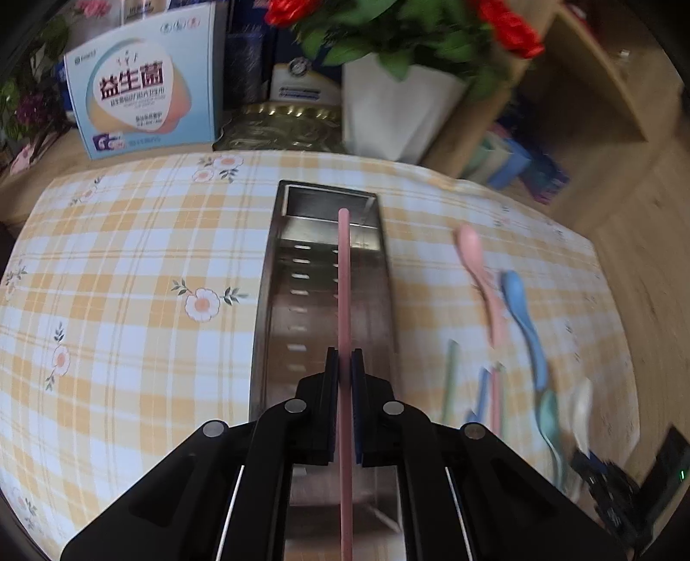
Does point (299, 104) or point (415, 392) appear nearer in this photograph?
point (415, 392)

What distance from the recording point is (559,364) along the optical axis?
0.25m

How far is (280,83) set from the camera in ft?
1.34

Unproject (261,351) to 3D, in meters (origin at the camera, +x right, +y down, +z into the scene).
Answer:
(-0.050, 0.039, 0.152)

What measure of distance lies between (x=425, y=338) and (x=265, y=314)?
0.470 feet

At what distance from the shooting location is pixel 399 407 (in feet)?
0.25

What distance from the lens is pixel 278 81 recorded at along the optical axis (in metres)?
0.40

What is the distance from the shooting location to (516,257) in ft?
1.08

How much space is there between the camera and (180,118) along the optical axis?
0.932ft

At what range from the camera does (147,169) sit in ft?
0.83

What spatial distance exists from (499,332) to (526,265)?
0.15m

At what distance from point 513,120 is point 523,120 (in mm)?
37

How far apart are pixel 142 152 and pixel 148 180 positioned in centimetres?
13.9

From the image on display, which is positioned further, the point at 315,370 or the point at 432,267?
the point at 432,267

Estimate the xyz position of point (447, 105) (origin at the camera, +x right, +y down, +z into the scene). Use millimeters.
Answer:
(130, -226, 256)

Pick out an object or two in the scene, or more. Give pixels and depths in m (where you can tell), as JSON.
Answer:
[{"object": "long steel tray", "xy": [318, 302], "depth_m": 0.222}, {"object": "pink chopstick", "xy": [343, 280], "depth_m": 0.150}, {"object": "light blue box", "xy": [147, 99]}]

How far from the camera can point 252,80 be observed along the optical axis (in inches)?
13.92

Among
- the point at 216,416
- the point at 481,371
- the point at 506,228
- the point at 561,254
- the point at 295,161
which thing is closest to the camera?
the point at 216,416
